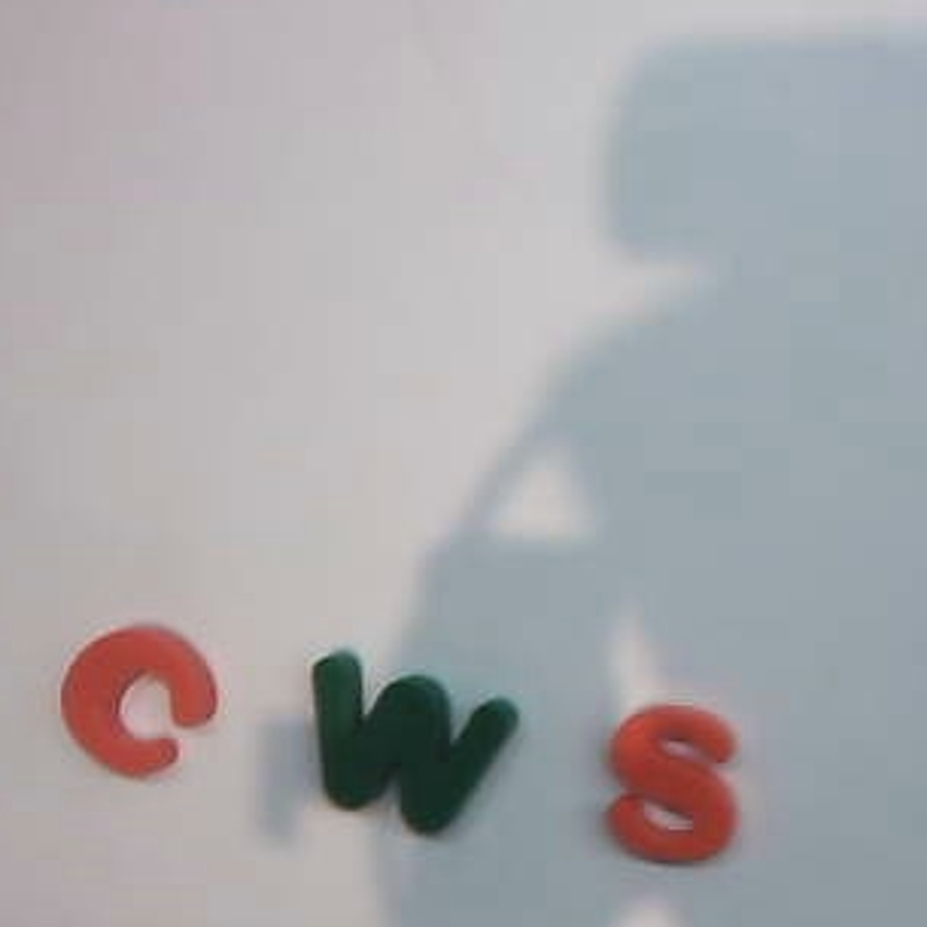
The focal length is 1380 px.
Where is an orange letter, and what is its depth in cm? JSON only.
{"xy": [661, 776], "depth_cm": 21.0}
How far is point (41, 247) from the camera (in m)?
0.225
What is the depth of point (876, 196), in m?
0.204
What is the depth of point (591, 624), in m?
0.215
